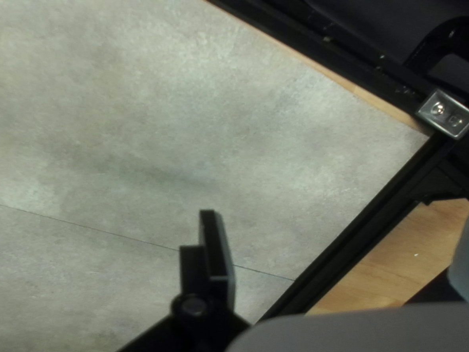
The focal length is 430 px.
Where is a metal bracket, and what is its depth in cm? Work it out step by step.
Position in the image: (442, 112)
Endpoints: (426, 100), (468, 130)
Size in pixels = √((468 - 426)² + (130 - 100)²) = 52 px
True size ≈ 3.4 cm
Depth = focal length · true size / size in pixels = 430 · 3.4 / 52 = 28.1 cm
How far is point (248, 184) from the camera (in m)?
0.308
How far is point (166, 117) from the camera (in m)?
0.262
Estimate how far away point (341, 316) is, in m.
0.085
